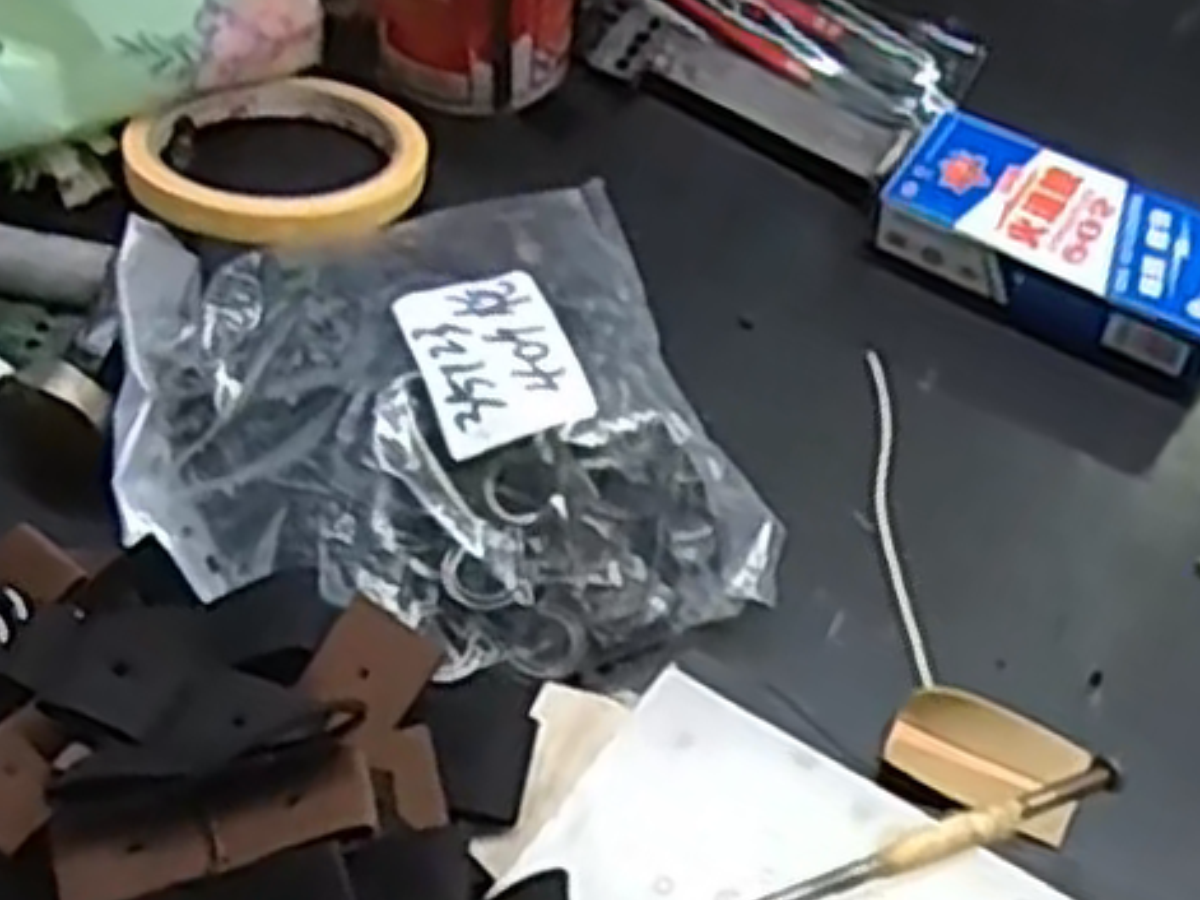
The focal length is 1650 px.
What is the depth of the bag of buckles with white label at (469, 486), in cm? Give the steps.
Edge pixels: (116, 511), (771, 511)
Real span ~ 17.8 cm
Span in the image = 771 - 116 = 655 px
Distance from the camera = focal length * real span / span in the image = 1650 * 17.8 / 655 = 44.8 cm
